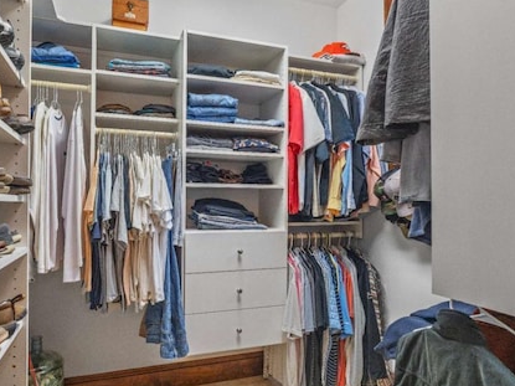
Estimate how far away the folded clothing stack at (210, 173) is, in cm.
210.0
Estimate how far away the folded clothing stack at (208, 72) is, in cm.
202.9
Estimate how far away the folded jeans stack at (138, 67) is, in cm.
195.1
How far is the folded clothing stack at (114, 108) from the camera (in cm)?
194.3
